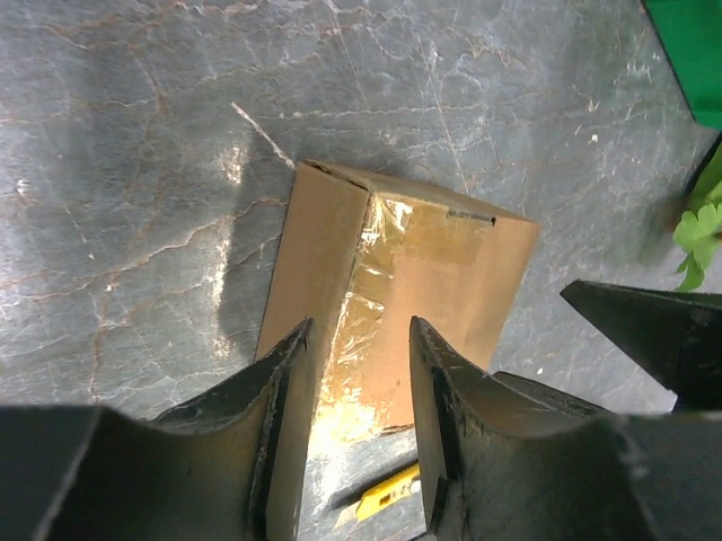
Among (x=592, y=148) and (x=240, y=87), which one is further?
(x=592, y=148)

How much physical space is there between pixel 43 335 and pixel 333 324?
0.111 metres

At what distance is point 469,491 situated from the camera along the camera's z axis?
6.5 cm

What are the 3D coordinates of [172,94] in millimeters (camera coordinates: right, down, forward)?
(-72, -65, 160)

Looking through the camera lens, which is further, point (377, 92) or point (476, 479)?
point (377, 92)

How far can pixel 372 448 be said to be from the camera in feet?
0.998

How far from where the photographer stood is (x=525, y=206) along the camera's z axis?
29.6cm

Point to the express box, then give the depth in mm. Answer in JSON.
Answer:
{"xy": [420, 282], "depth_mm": 179}

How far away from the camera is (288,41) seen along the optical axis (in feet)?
0.574

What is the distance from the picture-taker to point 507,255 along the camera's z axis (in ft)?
0.666

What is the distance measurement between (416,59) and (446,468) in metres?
0.189

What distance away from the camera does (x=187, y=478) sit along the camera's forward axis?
4.9 centimetres

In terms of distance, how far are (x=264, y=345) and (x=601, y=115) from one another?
273mm

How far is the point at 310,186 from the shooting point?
0.184 metres

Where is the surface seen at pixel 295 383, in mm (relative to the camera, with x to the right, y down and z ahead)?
(-16, 25, 98)

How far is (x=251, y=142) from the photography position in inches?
7.17

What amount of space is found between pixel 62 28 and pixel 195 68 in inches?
1.59

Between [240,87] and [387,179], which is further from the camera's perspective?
[387,179]
